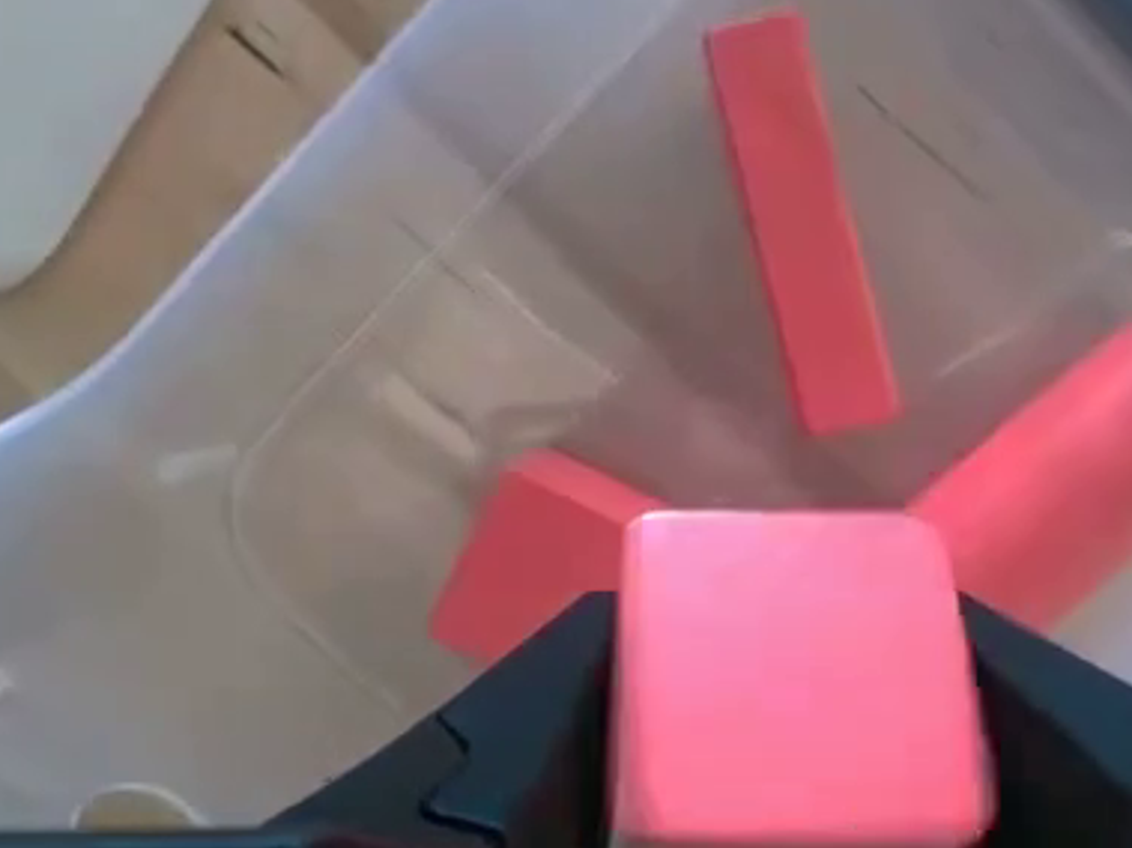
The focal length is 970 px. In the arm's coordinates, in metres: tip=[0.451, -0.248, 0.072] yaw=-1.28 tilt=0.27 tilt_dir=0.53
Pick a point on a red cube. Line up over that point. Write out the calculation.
Red cube: pixel (787, 664)
Where the gripper would land: (776, 627)
Gap right in the image ≈ 0.000 m
Gap up in the image ≈ 0.004 m
Image right, in the arm's axes = (cos(yaw), sin(yaw)) = (cos(-1.28), sin(-1.28)) = (0.287, -0.958)
Image up, in the arm's axes = (-sin(yaw), cos(yaw)) = (0.958, 0.287)
Move = gap right × image right + gap up × image up = 0.000 × (0.287, -0.958) + 0.004 × (0.958, 0.287) = (0.004, 0.001) m
Goal = tip + move = (0.451, -0.248) + (0.004, 0.001) = (0.455, -0.247) m
Length of the move = √(0.004² + 0.001²) = 0.004 m
Lined up before moving (within 0.02 m)? 0.004 < 0.02, so yes
